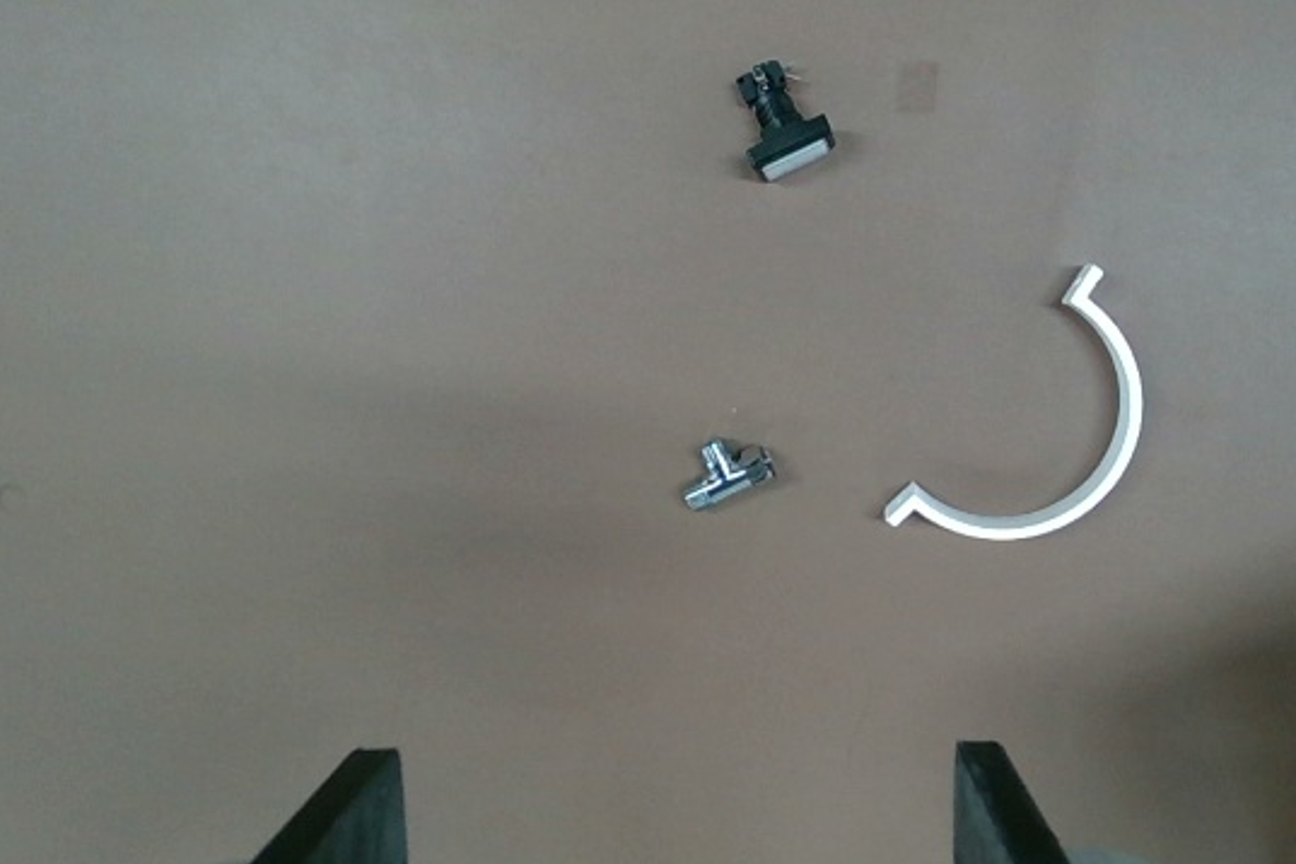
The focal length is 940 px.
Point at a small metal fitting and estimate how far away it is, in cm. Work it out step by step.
Location: (727, 474)
Edge pixels: (690, 483), (765, 449)
Size in the image = √((765 − 690)² + (483 − 449)²) = 82 px
True size ≈ 5.3 cm
Distance from the camera = focal length × true size ÷ size in the image = 940 × 5.3 ÷ 82 = 60.8 cm
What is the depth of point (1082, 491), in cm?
55.9
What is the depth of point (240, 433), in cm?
63.1
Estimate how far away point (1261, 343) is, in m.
0.55
